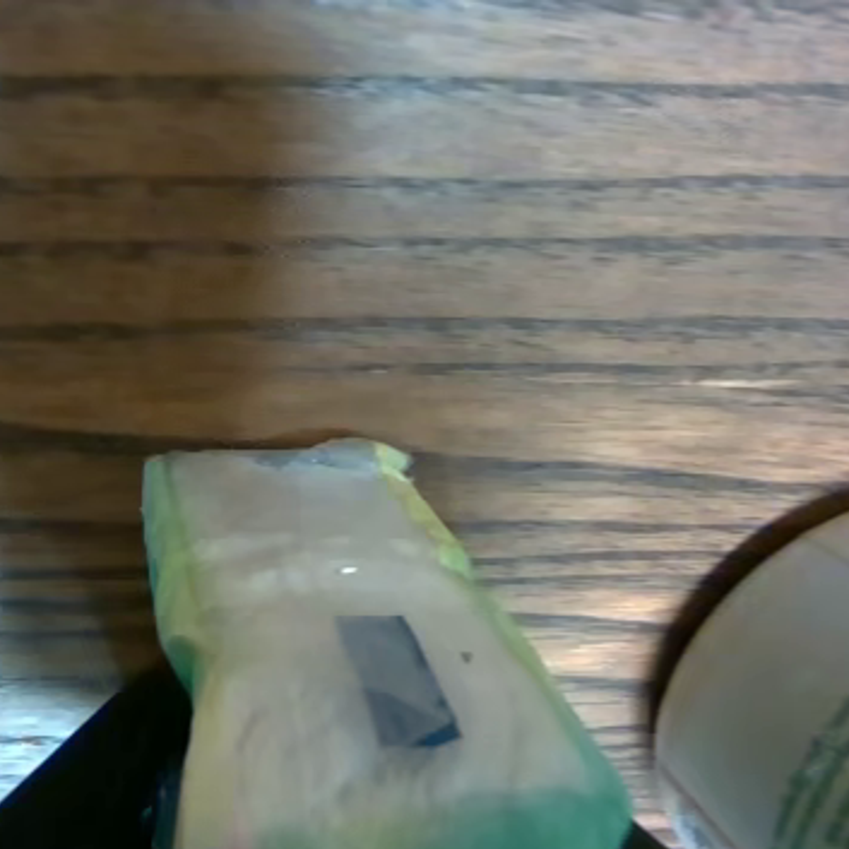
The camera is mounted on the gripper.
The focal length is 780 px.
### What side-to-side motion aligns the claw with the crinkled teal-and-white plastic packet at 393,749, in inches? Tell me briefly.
That's 0.3 inches to the right.

